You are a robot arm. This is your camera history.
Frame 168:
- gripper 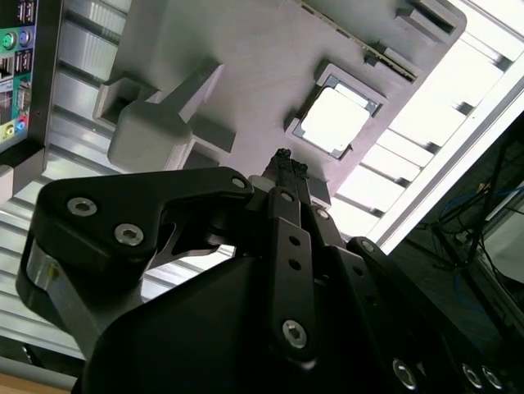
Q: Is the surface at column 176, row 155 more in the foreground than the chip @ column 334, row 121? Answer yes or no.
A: Yes.
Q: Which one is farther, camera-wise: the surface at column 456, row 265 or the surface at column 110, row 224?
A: Between the surface at column 456, row 265 and the surface at column 110, row 224, the more distant from the lens is the surface at column 456, row 265.
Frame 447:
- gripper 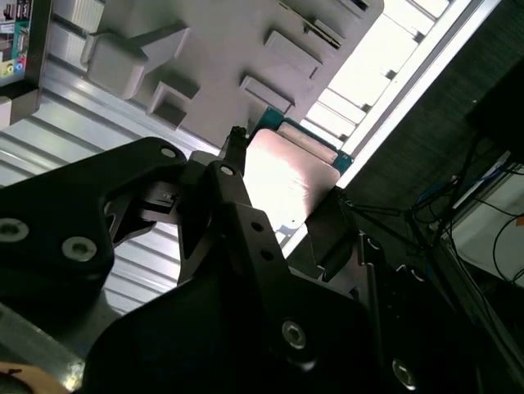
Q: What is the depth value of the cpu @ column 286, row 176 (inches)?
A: The cpu @ column 286, row 176 appears at a camera distance of 5.6 inches.
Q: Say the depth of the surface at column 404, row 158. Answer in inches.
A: Judging by eye, the surface at column 404, row 158 is 50.0 inches from the camera.
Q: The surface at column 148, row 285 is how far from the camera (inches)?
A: Relative to the camera, the surface at column 148, row 285 sits at a depth of 20.1 inches.
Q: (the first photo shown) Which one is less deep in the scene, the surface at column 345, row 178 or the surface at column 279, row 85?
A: The nearer to the camera, of the surface at column 345, row 178 and the surface at column 279, row 85, is the surface at column 279, row 85.
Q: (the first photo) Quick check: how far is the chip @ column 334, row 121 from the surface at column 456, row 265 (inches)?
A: The 3D distance between the chip @ column 334, row 121 and the surface at column 456, row 265 comes to 38.5 inches.
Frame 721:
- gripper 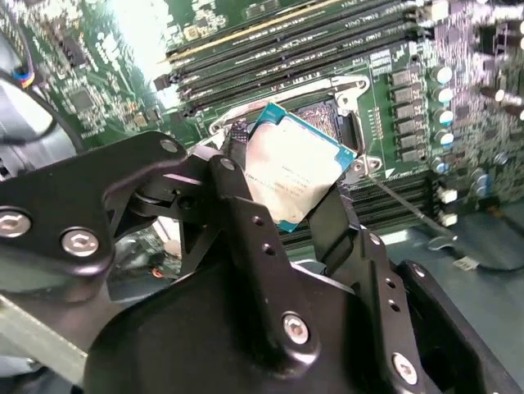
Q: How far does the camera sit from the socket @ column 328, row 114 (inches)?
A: The socket @ column 328, row 114 appears at a camera distance of 7.9 inches.
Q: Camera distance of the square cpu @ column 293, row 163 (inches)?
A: Looking through the camera, the square cpu @ column 293, row 163 is about 5.5 inches away.
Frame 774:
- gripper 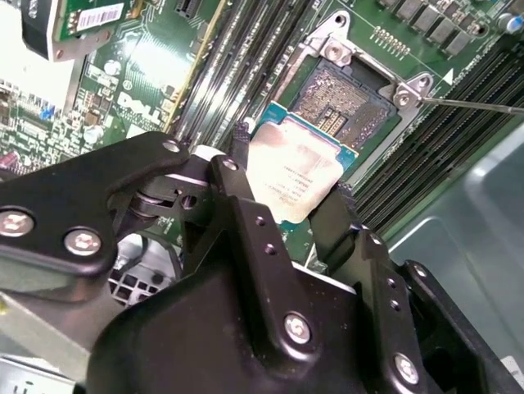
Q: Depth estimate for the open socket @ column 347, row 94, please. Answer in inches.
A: The open socket @ column 347, row 94 is at a depth of 6.9 inches.
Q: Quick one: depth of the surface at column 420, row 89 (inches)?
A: The distance between the lens and the surface at column 420, row 89 is 6.8 inches.
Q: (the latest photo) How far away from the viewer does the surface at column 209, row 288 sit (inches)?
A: The surface at column 209, row 288 sits 2.7 inches from the camera.
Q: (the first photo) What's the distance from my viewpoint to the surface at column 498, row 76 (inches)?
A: The z-distance from the camera to the surface at column 498, row 76 is 9.9 inches.
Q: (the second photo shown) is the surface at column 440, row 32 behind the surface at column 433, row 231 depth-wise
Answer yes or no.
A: No.
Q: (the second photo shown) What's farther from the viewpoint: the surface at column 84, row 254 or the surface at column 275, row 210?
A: Of the surface at column 84, row 254 and the surface at column 275, row 210, the more distant from the viewpoint is the surface at column 275, row 210.
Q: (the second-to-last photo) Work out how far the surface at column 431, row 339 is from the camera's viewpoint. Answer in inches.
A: From where the picture was taken, the surface at column 431, row 339 is about 3.7 inches away.
